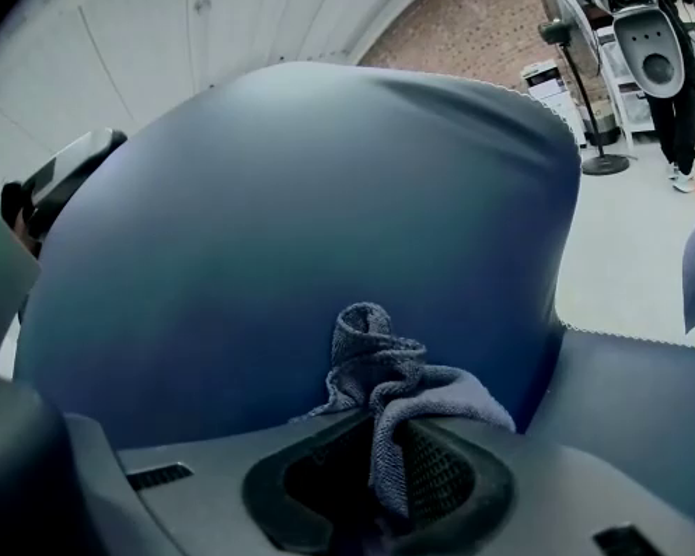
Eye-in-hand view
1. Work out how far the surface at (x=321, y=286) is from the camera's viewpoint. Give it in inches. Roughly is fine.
4
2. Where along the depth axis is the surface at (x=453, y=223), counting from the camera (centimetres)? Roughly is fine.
14
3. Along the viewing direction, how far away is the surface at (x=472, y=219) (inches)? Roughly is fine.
5
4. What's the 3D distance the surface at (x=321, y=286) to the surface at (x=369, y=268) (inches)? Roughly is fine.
1
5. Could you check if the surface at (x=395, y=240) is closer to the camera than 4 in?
no
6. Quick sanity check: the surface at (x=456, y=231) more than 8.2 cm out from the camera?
yes
